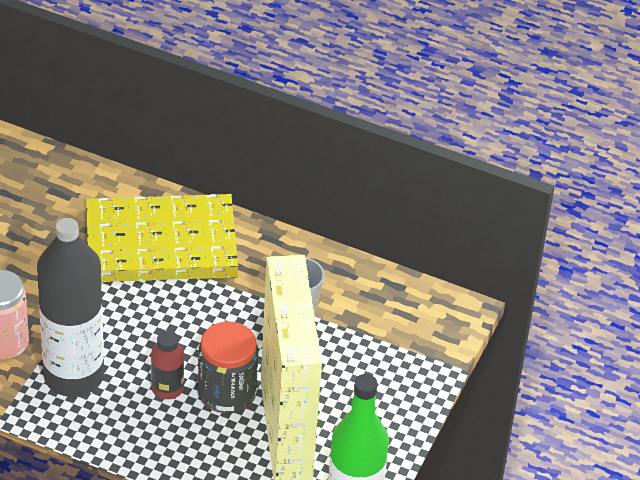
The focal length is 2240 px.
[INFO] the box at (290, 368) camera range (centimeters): 295
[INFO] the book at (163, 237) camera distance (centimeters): 343
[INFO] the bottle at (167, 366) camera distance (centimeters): 319
